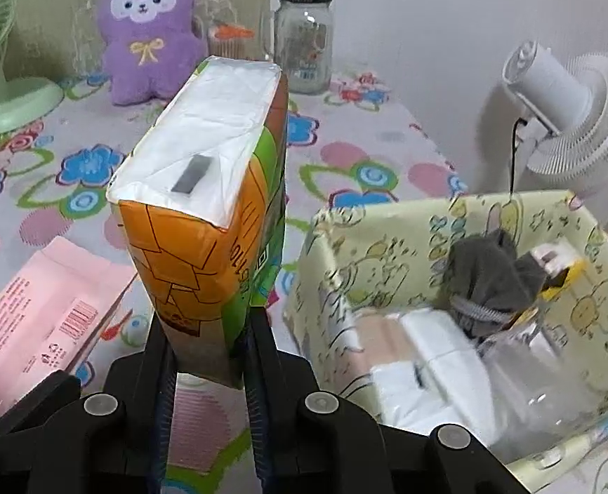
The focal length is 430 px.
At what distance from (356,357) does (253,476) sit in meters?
0.106

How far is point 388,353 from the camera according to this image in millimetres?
206

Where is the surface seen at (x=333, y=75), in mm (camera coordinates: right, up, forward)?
(53, 257, 624)

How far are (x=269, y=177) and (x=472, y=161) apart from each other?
0.902 m

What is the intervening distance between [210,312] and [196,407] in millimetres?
182

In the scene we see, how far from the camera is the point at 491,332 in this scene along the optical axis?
0.772 ft

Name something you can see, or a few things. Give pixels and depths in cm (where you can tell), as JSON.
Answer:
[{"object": "grey cloth", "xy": [489, 276], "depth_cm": 22.7}, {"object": "pink packet", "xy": [33, 328], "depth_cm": 11.5}, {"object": "white fan", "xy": [577, 121]}, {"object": "purple plush toy", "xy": [149, 37], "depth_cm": 47.9}]

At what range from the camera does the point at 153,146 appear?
0.075 metres

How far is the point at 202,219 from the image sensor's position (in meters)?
0.065

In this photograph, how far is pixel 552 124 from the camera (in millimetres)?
644

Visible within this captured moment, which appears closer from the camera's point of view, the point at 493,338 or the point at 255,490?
the point at 255,490

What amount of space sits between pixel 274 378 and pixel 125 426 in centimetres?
3.3

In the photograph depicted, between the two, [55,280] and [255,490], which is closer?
[55,280]

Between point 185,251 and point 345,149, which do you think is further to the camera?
point 345,149

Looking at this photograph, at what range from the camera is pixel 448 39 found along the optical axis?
68.9 centimetres

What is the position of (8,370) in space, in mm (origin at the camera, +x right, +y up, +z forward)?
(-87, -40, 105)

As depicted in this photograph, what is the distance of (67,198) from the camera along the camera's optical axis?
364mm

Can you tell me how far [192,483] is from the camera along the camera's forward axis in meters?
0.203
